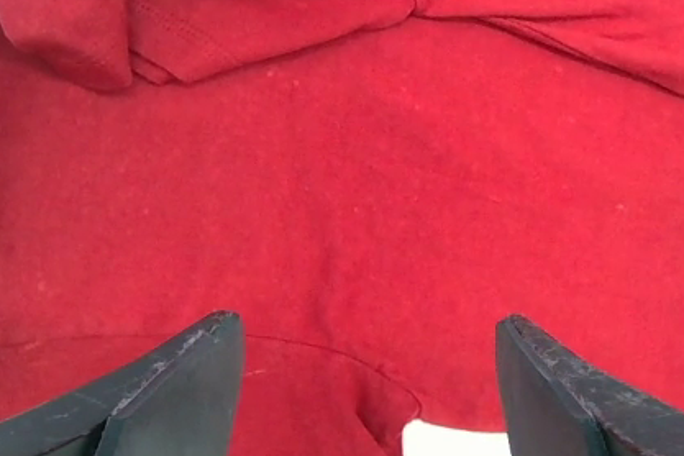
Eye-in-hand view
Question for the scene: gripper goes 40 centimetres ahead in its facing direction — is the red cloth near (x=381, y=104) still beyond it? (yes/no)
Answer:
no
